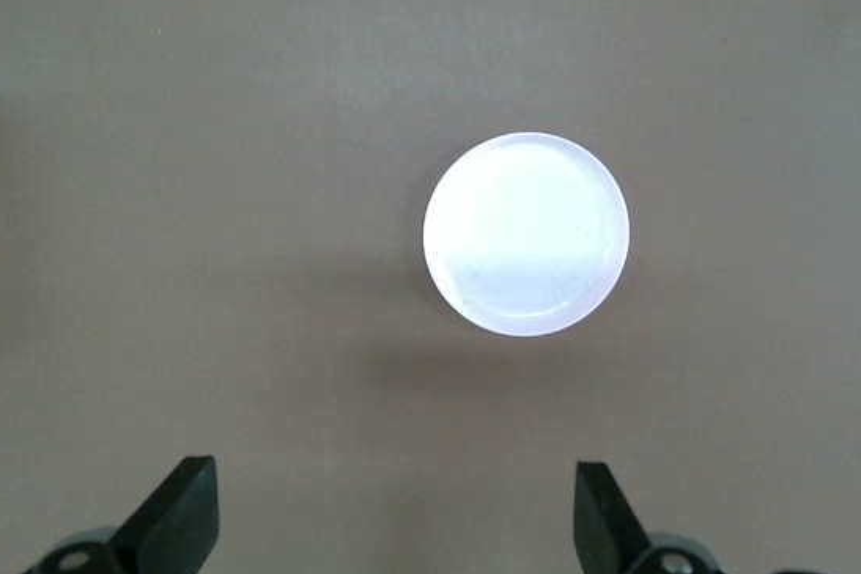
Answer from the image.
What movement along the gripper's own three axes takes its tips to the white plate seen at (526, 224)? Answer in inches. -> 3.6 to the right, then 1.6 up, then 15.8 forward
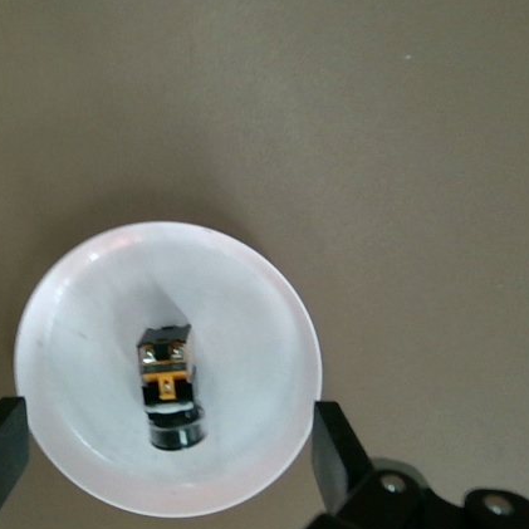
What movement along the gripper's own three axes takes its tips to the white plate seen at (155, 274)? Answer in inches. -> 0.8 to the left, then 0.8 up, then 5.3 forward
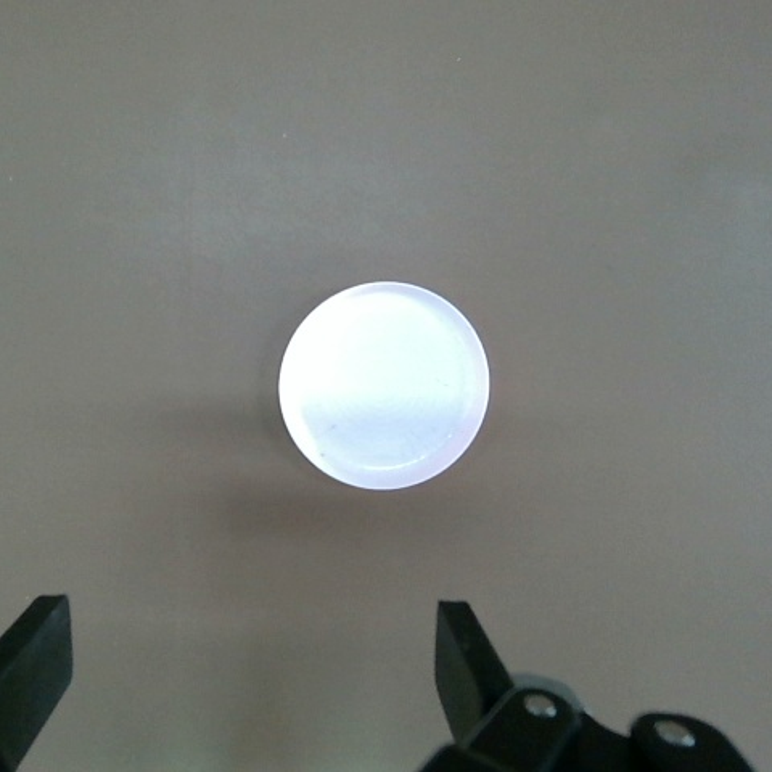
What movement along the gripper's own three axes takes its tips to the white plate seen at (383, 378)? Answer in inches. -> 3.5 to the right, then 0.9 up, then 15.7 forward
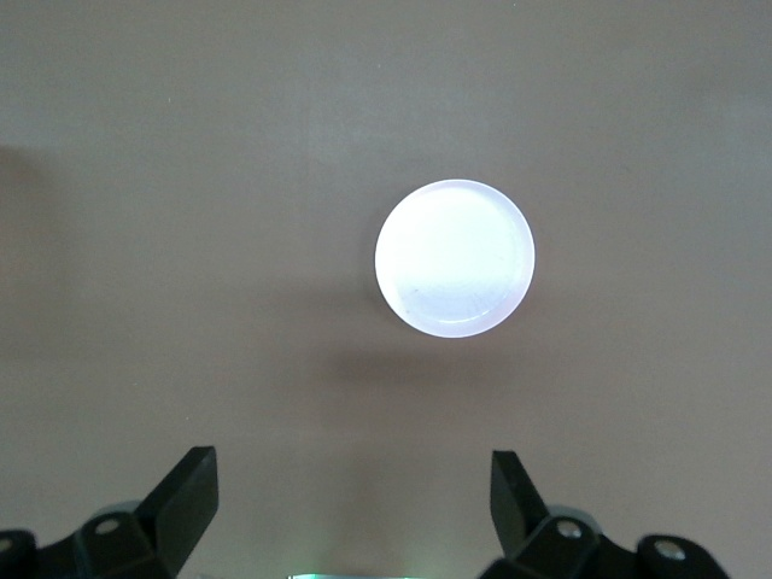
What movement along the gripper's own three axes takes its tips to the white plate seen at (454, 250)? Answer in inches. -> 3.6 to the right, then 2.5 up, then 15.6 forward
